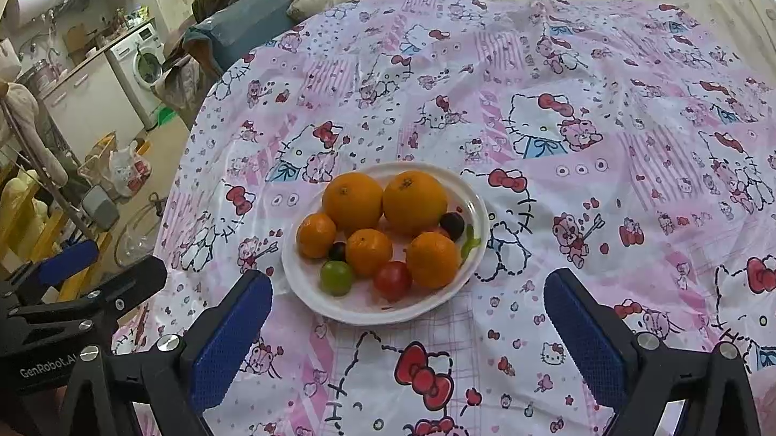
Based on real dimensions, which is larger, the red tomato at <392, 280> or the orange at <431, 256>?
The orange

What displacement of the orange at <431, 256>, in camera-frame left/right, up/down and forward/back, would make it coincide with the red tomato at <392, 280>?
Left: 0.031 m; down: 0.023 m; forward: 0.009 m

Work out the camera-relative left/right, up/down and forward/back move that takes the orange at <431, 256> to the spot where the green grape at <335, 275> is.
Left: 0.082 m; down: 0.025 m; forward: 0.024 m

